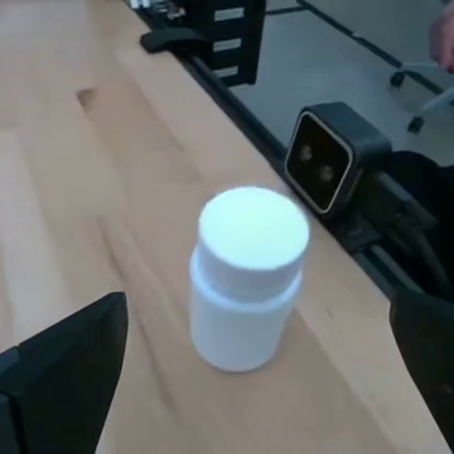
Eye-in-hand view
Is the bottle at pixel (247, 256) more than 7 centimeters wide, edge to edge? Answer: Nope
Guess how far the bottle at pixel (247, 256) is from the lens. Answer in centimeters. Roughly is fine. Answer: Estimated at 12 centimeters.
